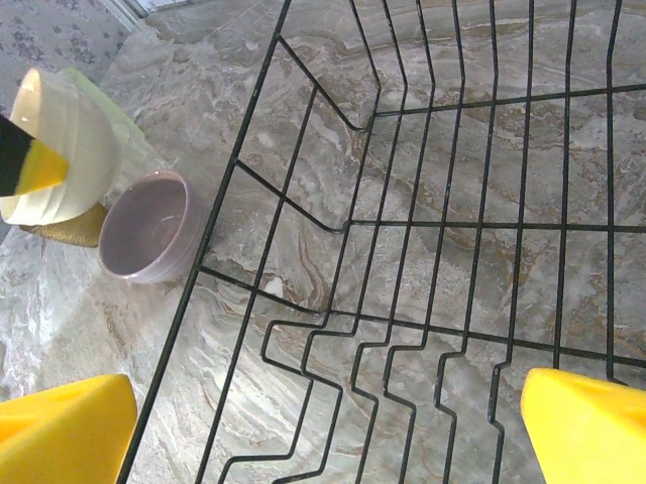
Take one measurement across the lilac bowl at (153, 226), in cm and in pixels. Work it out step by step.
True span ≈ 11.2 cm
Opposite edges: (135, 282), (171, 172)
Span in the image = √((171 − 135)² + (282 − 172)²) = 116 px
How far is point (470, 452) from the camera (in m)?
0.245
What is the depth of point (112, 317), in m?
0.435
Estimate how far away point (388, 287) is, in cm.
31.2
